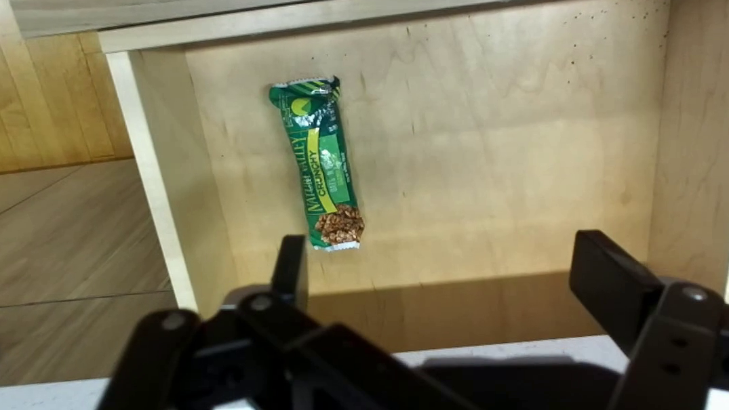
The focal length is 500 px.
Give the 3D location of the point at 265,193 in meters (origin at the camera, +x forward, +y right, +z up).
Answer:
(0.386, -0.078, 0.009)

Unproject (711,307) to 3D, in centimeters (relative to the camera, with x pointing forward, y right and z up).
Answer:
(11.5, 7.8, -2.3)

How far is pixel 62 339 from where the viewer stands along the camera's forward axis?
1.358 ft

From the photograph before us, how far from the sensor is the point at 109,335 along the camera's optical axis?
0.410m

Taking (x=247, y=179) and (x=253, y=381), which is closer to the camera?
(x=253, y=381)

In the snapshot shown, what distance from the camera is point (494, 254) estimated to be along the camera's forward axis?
0.405 metres

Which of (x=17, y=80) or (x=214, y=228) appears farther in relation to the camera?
(x=17, y=80)

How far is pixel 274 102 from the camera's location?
0.347 m

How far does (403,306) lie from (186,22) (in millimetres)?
277

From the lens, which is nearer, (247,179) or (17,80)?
(247,179)

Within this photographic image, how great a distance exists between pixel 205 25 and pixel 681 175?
12.79 inches

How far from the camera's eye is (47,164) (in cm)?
112.0

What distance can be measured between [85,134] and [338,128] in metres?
0.957

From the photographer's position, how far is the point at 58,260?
56.6cm

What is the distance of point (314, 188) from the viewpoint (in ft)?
1.168

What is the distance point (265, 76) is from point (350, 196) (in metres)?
0.107

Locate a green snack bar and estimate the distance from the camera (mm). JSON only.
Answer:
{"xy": [321, 168], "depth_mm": 352}

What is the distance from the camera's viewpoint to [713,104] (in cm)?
31.4

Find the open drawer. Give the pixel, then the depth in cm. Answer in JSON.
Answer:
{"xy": [485, 160], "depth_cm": 38.0}
